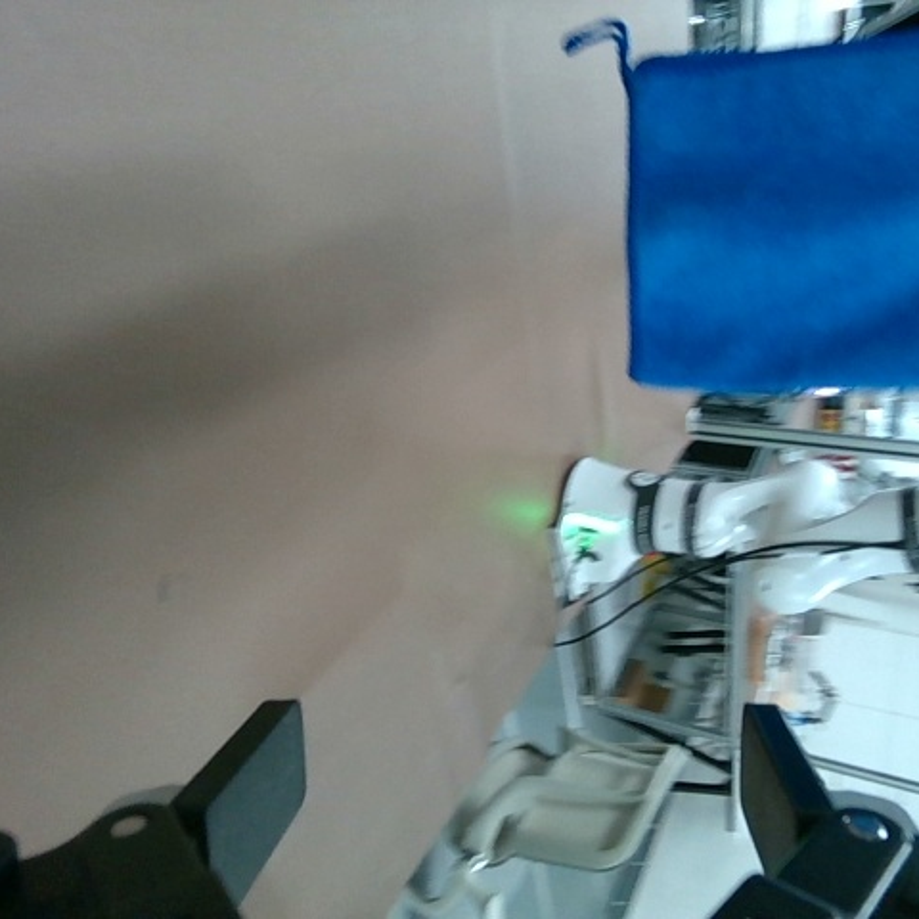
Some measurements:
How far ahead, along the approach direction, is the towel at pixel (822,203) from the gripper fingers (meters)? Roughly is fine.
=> Around 0.16 meters to go.
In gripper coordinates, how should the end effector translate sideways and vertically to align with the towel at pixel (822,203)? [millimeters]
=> Shift 115 millimeters right and 159 millimeters up.
